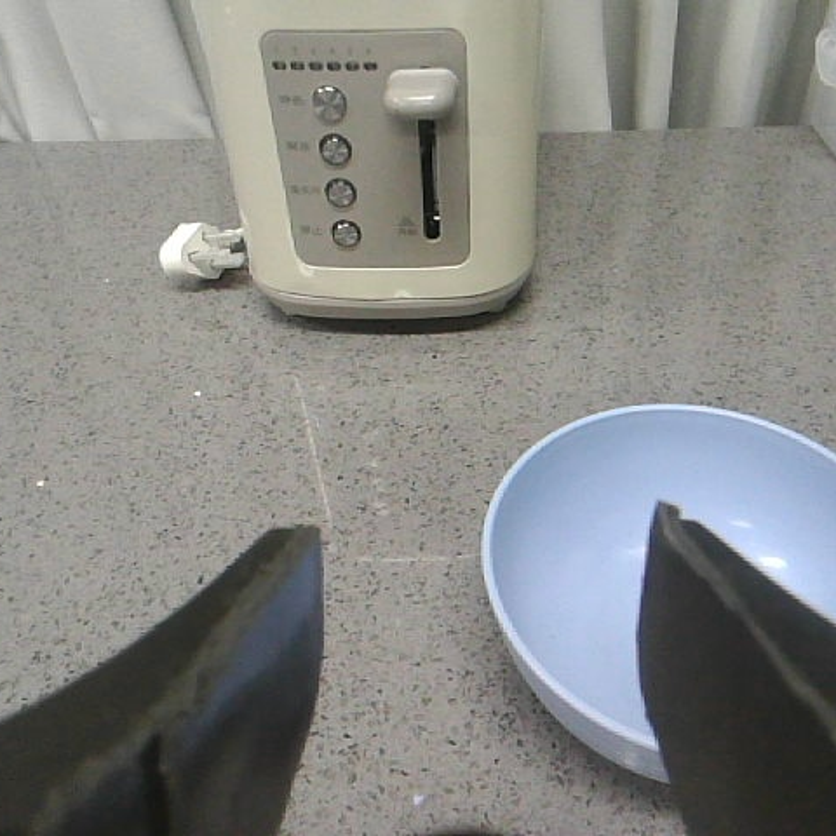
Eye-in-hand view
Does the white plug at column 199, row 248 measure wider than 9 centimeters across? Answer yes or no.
No.
